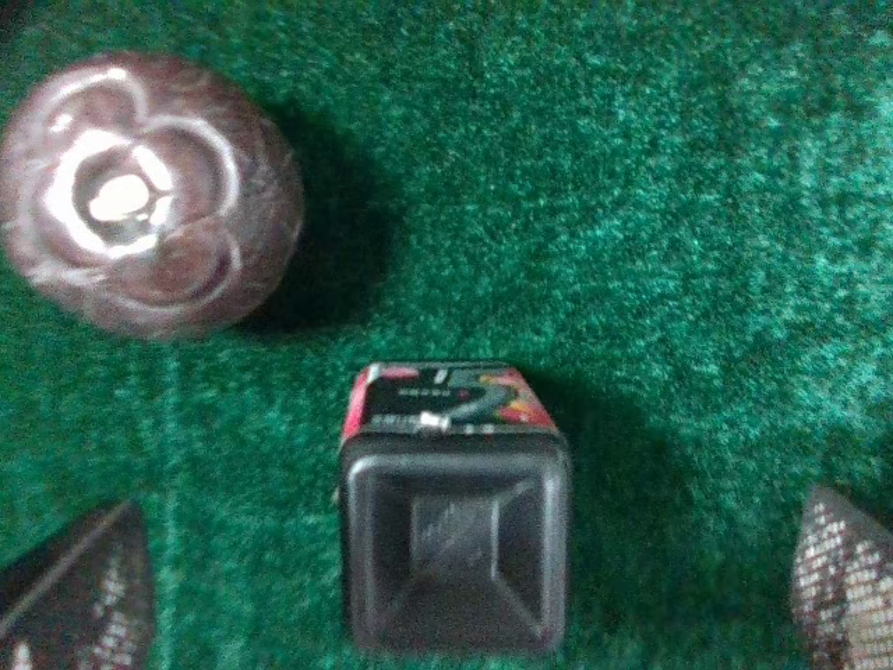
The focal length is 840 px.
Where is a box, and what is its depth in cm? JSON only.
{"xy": [456, 531], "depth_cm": 14.2}
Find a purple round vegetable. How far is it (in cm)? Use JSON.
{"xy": [147, 189], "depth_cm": 15.4}
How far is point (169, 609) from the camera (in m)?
0.223
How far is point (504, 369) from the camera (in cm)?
20.0
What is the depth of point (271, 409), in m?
0.215
